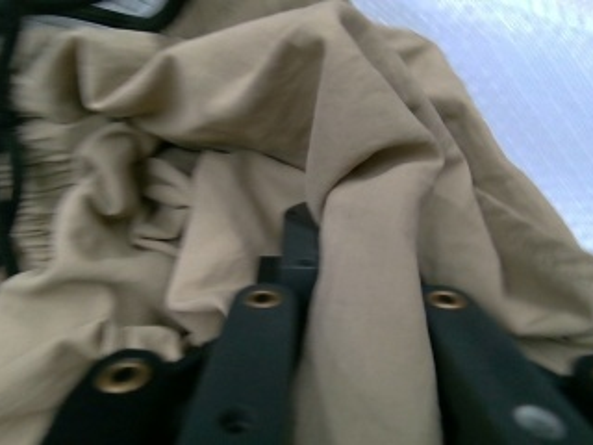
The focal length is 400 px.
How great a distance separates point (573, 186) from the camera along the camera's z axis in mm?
201

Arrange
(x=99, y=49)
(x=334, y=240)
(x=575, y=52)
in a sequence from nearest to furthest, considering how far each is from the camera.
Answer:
(x=334, y=240)
(x=99, y=49)
(x=575, y=52)

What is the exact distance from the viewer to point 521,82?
0.791 feet

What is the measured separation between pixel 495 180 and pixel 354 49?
2.16 inches

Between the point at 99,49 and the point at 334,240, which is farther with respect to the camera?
the point at 99,49

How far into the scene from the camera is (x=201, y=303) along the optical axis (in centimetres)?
9.8

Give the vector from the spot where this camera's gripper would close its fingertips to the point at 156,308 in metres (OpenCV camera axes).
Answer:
(-0.054, 0.022, 0.018)

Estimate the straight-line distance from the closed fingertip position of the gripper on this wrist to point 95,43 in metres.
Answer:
0.095

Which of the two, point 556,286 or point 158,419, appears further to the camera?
point 556,286

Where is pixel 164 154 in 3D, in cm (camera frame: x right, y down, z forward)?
(-5.2, -2.7, 15.8)

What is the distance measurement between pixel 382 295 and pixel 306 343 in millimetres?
16

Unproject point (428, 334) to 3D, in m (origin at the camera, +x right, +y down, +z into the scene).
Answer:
(0.023, 0.020, 0.071)

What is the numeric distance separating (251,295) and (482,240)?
0.058m

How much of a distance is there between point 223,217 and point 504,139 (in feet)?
0.565

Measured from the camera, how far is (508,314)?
9.6cm

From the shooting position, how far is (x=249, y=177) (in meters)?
0.140

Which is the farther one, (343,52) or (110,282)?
(110,282)

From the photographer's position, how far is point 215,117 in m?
0.115

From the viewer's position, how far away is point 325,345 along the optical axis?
7.0cm

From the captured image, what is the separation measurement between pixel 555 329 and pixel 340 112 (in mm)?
72

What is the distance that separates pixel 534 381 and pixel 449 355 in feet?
0.039

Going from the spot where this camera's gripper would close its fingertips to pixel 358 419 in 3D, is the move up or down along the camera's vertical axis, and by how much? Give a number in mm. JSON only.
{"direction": "down", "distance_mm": 24}

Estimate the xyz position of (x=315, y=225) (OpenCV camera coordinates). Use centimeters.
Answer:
(0.5, 0.1, 9.5)

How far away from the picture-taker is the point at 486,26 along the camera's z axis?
27.0 cm

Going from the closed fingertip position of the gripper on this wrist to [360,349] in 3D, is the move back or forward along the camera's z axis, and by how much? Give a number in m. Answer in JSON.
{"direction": "back", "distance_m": 0.045}

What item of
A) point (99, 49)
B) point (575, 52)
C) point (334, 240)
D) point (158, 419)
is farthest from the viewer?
point (575, 52)

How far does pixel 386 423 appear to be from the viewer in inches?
2.40
